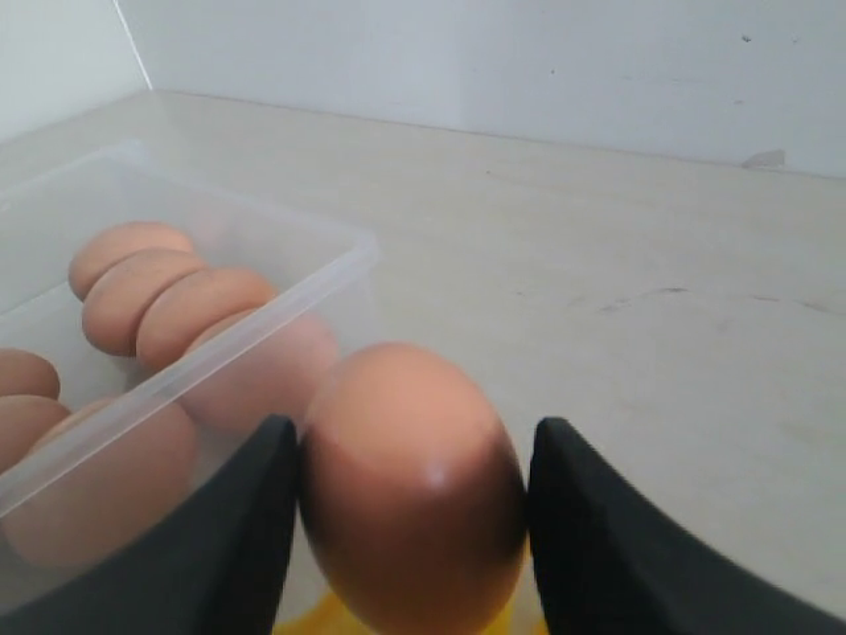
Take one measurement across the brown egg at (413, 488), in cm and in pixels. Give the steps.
True span ≈ 3.8 cm
Opposite edges: (303, 488), (524, 488)
Apparent span = 524 − 303 = 221 px
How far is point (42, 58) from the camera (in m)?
0.824
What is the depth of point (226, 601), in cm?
7.5
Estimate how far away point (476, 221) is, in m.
0.365
